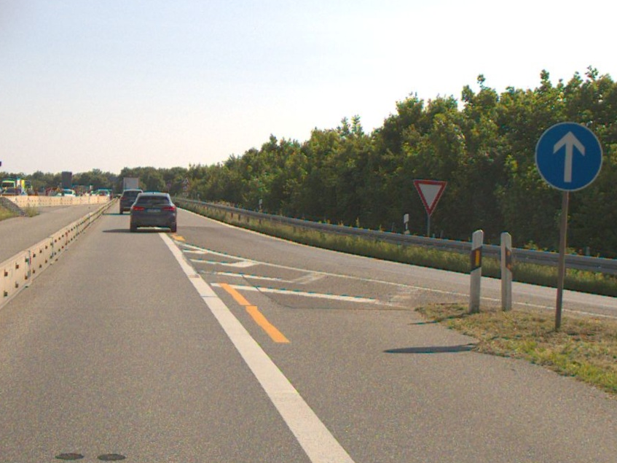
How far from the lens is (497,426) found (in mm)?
8057

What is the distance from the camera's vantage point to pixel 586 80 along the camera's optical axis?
136 ft

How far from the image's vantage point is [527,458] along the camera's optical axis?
703cm

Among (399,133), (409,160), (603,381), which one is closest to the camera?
(603,381)

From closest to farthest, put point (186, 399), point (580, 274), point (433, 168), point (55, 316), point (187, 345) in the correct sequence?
point (186, 399)
point (187, 345)
point (55, 316)
point (580, 274)
point (433, 168)

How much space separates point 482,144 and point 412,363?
3128cm

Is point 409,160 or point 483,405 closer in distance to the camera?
point 483,405

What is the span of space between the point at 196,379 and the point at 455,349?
331cm

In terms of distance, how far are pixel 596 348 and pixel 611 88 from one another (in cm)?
3112

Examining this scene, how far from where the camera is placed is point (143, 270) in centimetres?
2266

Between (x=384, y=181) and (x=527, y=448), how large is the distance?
42.1 m

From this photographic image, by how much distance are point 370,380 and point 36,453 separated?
376 centimetres

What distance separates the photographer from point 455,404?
28.9 feet

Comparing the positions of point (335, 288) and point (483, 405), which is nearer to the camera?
point (483, 405)

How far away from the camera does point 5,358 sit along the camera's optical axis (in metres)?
10.3

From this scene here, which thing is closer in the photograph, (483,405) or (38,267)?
(483,405)

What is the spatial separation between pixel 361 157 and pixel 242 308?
41812mm

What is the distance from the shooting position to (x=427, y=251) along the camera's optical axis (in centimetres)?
3328

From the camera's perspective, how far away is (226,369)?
10130mm

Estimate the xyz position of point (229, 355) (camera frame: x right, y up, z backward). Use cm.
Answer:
(-73, -110, -1096)

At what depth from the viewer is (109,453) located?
6823mm

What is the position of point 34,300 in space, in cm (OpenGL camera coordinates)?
(-373, -91, -1581)

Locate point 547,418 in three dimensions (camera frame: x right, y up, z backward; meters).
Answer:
(1.60, -1.21, -8.29)
